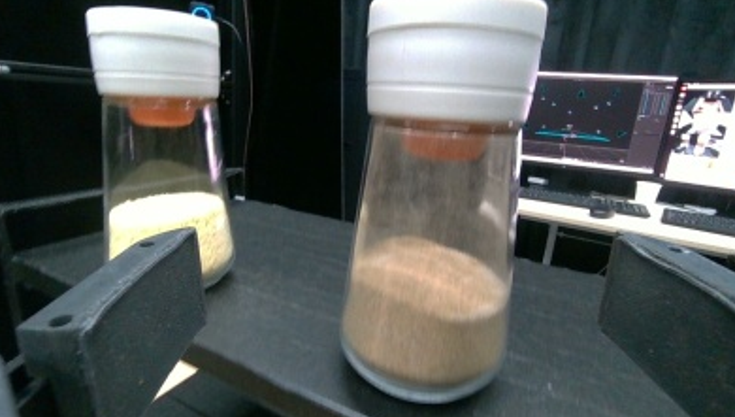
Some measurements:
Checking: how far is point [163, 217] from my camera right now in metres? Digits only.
0.2
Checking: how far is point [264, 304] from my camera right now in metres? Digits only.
0.2
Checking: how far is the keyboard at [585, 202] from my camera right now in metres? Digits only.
1.5
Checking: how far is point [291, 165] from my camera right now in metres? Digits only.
1.3
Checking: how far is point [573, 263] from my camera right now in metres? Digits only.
1.7
